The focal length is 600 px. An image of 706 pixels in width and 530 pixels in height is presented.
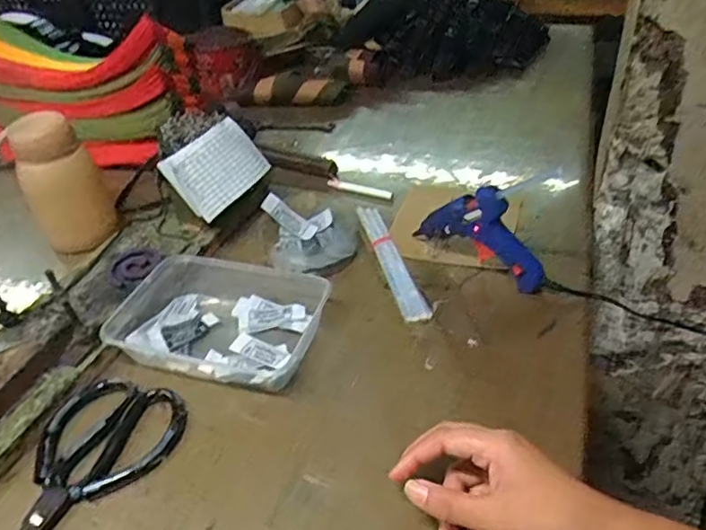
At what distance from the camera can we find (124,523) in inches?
16.56

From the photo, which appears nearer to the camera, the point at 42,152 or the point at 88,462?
the point at 88,462

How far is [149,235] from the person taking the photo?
2.167 feet

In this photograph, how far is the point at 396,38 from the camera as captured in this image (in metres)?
1.246

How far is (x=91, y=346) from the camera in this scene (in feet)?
1.698

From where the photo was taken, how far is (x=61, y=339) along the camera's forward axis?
0.524 meters

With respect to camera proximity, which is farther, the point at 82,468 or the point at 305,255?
the point at 305,255

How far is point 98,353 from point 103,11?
2.715 ft

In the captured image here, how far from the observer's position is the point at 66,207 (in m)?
0.664

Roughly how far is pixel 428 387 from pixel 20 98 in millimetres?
660

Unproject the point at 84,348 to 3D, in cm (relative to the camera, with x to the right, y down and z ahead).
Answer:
(-22.1, 7.0, 51.6)

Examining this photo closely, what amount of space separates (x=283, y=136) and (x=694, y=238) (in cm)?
57.9

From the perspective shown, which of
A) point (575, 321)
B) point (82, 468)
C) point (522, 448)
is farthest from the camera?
point (575, 321)

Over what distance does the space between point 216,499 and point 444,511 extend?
0.166 m

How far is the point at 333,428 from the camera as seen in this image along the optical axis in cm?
46.6

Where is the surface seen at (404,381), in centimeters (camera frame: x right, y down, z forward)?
(4.3, 9.8, 50.3)

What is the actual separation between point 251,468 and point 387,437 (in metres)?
0.102

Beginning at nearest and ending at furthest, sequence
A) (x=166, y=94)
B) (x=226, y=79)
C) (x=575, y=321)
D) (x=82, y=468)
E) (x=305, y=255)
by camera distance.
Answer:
1. (x=82, y=468)
2. (x=575, y=321)
3. (x=305, y=255)
4. (x=166, y=94)
5. (x=226, y=79)

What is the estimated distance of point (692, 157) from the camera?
492 millimetres

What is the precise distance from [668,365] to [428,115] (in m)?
0.483

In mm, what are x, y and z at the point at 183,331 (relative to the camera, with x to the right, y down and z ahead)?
(-152, 59, 555)

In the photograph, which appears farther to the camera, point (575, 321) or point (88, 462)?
point (575, 321)

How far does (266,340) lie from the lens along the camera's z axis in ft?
1.778
